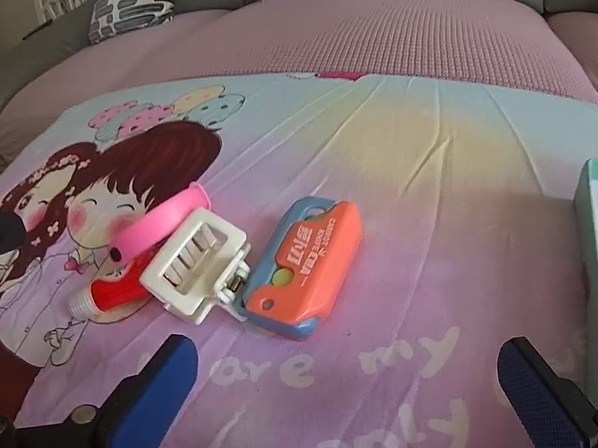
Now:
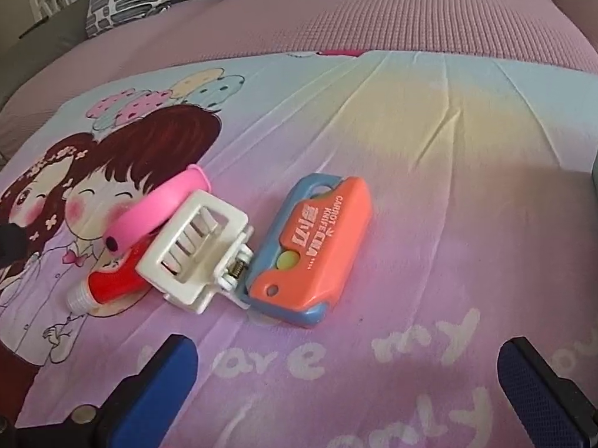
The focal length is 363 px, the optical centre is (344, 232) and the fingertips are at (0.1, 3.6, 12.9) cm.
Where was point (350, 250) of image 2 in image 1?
[341, 270]
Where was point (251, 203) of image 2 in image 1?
[248, 222]
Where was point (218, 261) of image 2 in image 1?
[217, 276]
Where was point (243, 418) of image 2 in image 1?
[237, 422]
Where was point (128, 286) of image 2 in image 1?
[130, 294]
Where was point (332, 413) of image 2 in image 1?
[320, 419]
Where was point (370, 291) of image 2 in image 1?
[358, 308]
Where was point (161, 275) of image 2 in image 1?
[162, 286]
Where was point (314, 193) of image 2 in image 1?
[309, 215]
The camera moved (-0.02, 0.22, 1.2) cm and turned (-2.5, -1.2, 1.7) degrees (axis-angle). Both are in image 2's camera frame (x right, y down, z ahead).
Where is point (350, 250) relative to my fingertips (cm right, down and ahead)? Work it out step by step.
In image 1: (341, 270)
Lens distortion: small
Corrected for the turn = (341, 270) rotated by (2.5, 1.2, -1.7) degrees = (349, 254)
Shift in y = 254 − 250 = 4 px, too small to triangulate
Estimated depth ≈ 15.3 cm
Right of the camera = (x − centre x) × depth / focal length = (350 − 344) × 15.3 / 363 = 0.3 cm
Down from the camera = (y − centre y) × depth / focal length = (250 − 232) × 15.3 / 363 = 0.8 cm
Offset = (right, down, depth) − fingertips = (0.3, 0.8, 15.3) − (0.1, 3.6, 12.9) = (0.2, -2.8, 2.4) cm
Would closing now pinch that exact spot? no
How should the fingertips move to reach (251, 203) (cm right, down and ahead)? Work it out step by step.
In image 1: (248, 222)
Lens distortion: small
Corrected for the turn = (248, 222) rotated by (2.5, 1.2, -1.7) degrees = (255, 209)
Shift in y = 209 − 203 = 6 px, too small to triangulate
Estimated depth ≈ 19.1 cm
Right of the camera = (x − centre x) × depth / focal length = (251 − 344) × 19.1 / 363 = -4.9 cm
Down from the camera = (y − centre y) × depth / focal length = (203 − 232) × 19.1 / 363 = -1.5 cm
Offset = (right, down, depth) − fingertips = (-4.9, -1.5, 19.1) − (0.1, 3.6, 12.9) = (-5.0, -5.1, 6.2) cm
Would closing now pinch that exact spot? no
